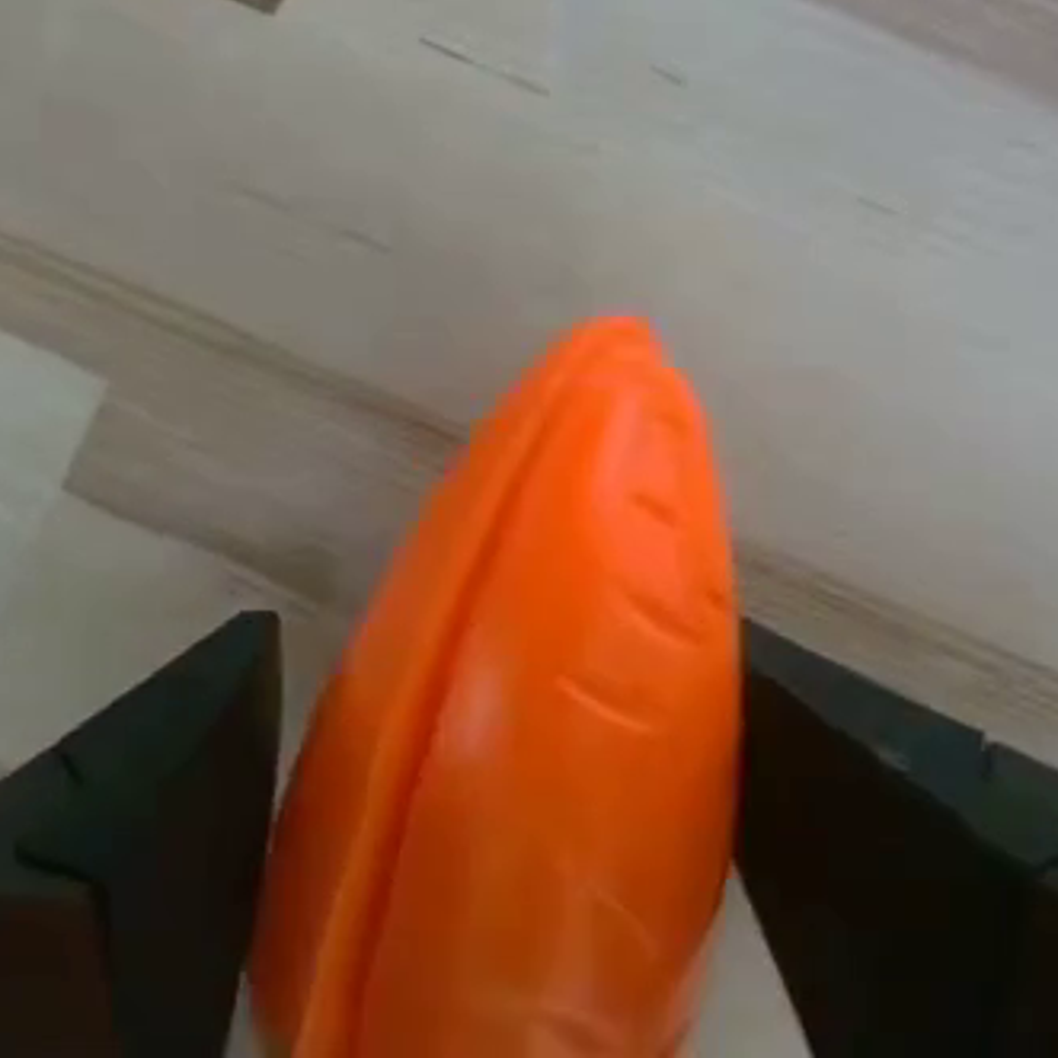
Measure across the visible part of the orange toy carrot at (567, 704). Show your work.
True span ≈ 3.3 cm
Endpoints: (343, 670), (735, 730)
Span in the image = √((735 - 343)² + (730 - 670)²) = 397 px
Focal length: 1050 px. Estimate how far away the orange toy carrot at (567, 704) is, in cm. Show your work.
Depth = focal length × true span / span in the image = 1050 × 3.3 / 397 = 8.7 cm
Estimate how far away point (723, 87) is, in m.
0.116
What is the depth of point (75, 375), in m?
0.120
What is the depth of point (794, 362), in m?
0.117
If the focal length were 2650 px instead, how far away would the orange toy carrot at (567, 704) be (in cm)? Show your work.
Depth = focal length × true span / span in the image = 2650 × 3.3 / 397 = 22.0 cm
